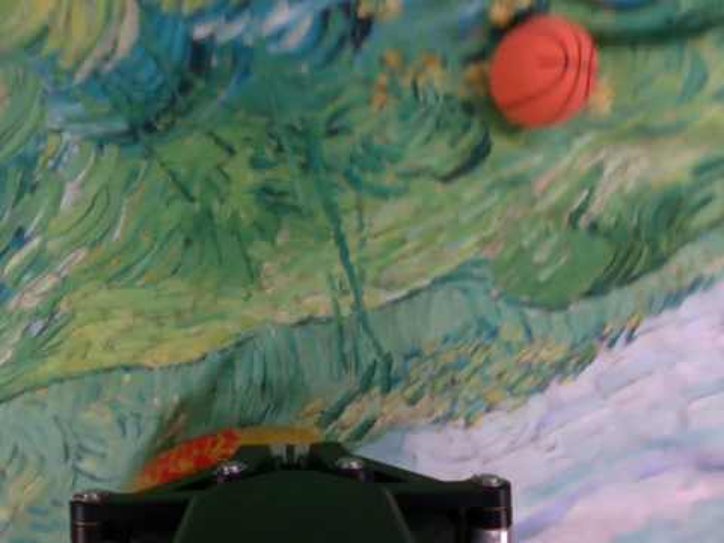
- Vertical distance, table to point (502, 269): 0 mm.
